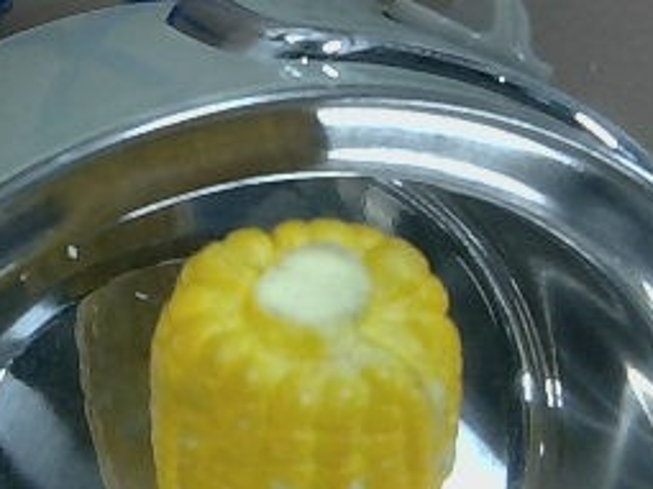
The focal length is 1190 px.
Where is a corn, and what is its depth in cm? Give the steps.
Location: (306, 354)
Opposite edges: (157, 478), (444, 478)
Span in pixels = 444 - 157 = 287 px
Actual span ≈ 6.0 cm
Distance = focal length · actual span / span in pixels = 1190 · 6.0 / 287 = 24.9 cm
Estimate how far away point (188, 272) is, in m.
0.250
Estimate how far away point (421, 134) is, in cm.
22.0
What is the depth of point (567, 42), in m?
0.360
